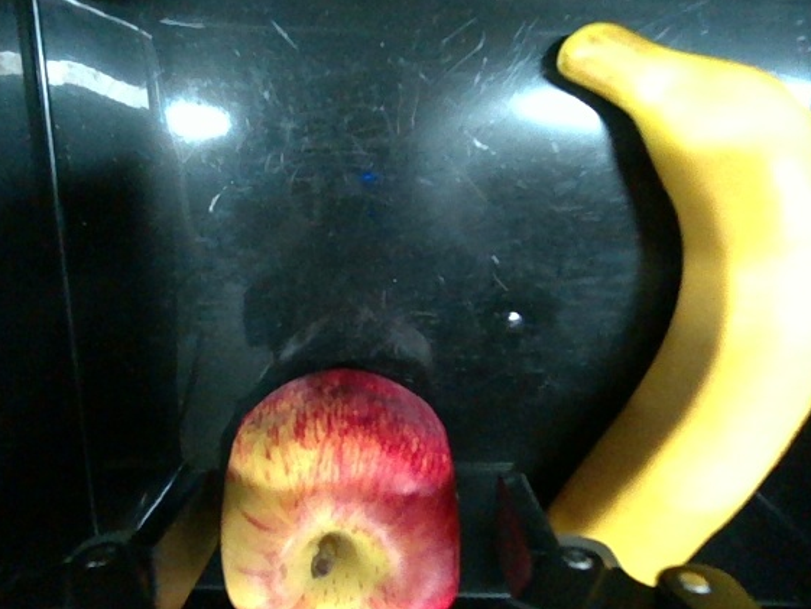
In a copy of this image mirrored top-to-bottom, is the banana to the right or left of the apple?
Right.
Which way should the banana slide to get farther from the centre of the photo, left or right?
Right.
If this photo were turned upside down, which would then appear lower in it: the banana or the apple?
The banana.
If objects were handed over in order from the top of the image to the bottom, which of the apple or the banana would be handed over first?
The banana.
